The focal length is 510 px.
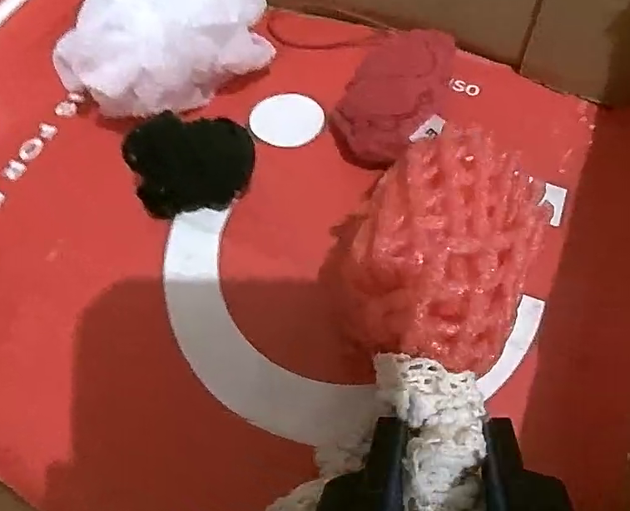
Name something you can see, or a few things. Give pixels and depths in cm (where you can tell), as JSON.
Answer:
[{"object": "red-lined cardboard box", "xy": [28, 356], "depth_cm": 16.8}, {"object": "coral mesh sponge", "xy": [444, 257]}]

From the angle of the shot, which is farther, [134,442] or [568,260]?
[568,260]

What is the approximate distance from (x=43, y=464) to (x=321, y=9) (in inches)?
9.54

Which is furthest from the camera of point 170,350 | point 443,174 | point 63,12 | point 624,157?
point 63,12

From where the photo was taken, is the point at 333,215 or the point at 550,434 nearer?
the point at 550,434

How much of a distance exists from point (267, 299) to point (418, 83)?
0.315ft

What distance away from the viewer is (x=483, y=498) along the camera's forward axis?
0.320 feet

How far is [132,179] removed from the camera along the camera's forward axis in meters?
0.205

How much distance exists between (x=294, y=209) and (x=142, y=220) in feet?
0.197

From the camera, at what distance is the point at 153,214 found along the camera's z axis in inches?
7.46

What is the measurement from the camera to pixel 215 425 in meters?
0.152

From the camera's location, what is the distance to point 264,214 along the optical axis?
0.191 metres

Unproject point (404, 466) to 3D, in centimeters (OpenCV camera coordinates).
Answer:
(1.8, 4.5, 10.3)

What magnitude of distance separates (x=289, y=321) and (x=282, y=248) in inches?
1.12

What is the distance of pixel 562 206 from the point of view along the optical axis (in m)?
0.188

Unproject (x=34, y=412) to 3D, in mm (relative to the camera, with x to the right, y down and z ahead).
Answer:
(-102, 51, 156)

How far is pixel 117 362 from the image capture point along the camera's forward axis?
164 millimetres

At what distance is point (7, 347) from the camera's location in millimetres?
170
